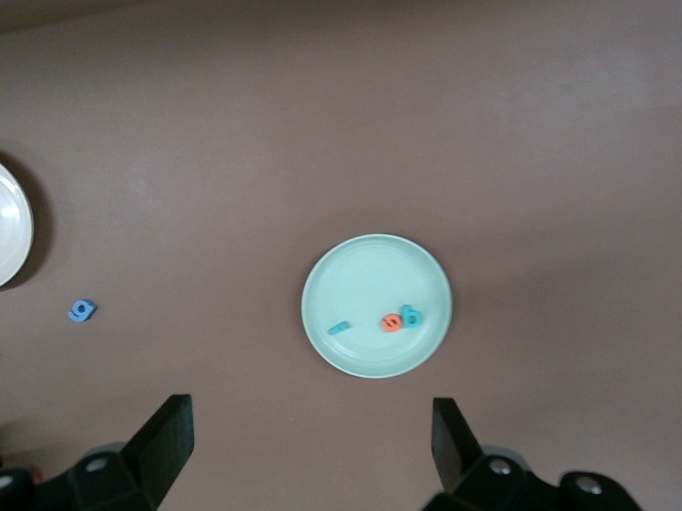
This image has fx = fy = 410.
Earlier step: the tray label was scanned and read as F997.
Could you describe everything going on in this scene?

A pale turquoise plate holding three small colourful pieces sits on a plain brownish surface, with a blue piece lying off to the left. Part of a white round dish shows at the left edge. Two black gripper fingers reach in from the bottom.

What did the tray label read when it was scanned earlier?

The tray label read F997.

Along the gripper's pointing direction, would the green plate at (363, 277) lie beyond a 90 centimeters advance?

no

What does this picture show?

It shows a robot gripper's view of a brownish surface with a light turquoise plate, some small colourful character-shaped pieces and part of a white dish.

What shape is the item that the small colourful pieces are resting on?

Round, like a disc

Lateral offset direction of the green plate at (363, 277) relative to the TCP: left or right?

right

